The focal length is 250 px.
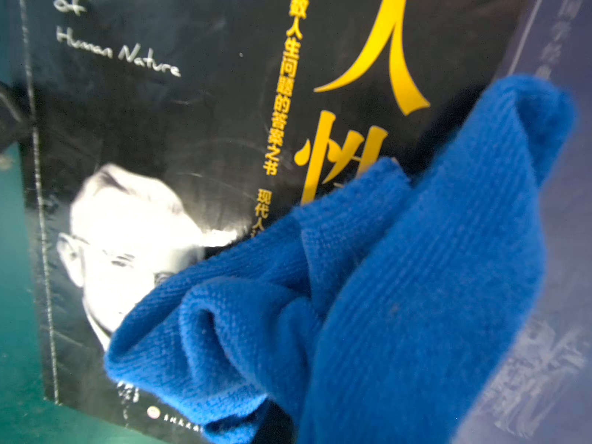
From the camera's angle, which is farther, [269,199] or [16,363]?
[16,363]

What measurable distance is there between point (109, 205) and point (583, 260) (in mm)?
179

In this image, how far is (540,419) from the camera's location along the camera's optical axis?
105 millimetres

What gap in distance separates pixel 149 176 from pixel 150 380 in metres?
0.066

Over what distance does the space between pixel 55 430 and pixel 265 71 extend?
21.7 centimetres

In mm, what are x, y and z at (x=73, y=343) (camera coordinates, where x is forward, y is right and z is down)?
(129, -108, 55)

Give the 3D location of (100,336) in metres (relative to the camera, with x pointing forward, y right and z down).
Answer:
(0.124, -0.092, 0.050)

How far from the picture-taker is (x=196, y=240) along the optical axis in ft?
0.333

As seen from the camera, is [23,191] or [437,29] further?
[23,191]

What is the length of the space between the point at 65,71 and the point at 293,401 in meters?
0.124

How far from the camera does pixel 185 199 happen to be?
0.319ft

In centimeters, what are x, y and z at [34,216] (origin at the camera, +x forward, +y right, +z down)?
(11.0, -10.8, -0.2)

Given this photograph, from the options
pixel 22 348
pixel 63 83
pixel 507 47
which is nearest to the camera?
pixel 507 47

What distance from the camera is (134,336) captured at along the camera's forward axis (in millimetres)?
88

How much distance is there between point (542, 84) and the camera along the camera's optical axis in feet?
0.205

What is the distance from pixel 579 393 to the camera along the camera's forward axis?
99mm

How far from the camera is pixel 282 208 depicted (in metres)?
0.093

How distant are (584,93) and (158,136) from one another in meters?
0.139

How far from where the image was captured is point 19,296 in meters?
0.125

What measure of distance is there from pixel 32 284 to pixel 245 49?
0.446 feet

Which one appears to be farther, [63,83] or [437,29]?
[63,83]

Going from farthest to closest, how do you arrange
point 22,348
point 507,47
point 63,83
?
point 22,348 → point 63,83 → point 507,47

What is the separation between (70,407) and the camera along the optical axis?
145 mm
